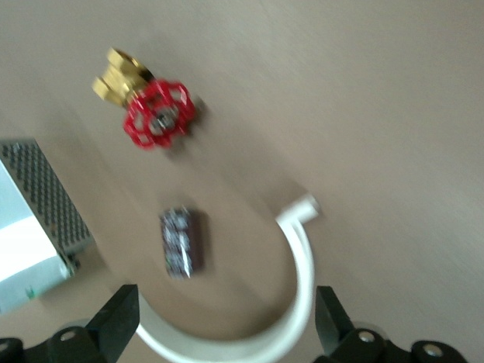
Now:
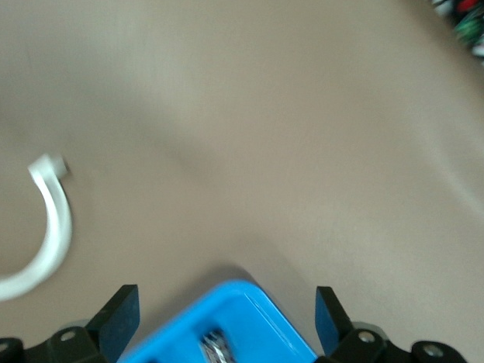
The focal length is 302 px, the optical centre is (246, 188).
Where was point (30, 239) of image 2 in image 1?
[248, 289]
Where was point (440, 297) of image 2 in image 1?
out of view
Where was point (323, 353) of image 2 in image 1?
on the gripper
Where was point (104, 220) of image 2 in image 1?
[361, 280]
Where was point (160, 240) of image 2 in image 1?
[453, 323]
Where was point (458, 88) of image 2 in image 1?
out of view
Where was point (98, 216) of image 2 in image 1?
[353, 272]
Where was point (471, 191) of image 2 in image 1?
out of view
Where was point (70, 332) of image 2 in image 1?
on the gripper
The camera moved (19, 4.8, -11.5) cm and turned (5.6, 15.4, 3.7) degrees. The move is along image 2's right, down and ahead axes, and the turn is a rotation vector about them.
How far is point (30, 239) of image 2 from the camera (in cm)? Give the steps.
Same point in image 1: (248, 289)
Lens distortion: small
Without the rotation = (248, 289) rotated by (-5.6, -15.4, -3.7) degrees = (172, 330)
Disparity in x = 172 - 30 = 142 px
Pixels from centre = 172 - 246 = -74 px
Depth = (focal length * move right - pixels from centre * move ahead) / disparity = (302 * 19 - (-74) * (-11.5)) / 142 = (5738 - 851) / 142 = 4887 / 142 = 34.4 cm
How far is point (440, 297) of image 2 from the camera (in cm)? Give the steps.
Same point in image 1: out of view, so can't triangulate
Estimated depth: about 36.6 cm
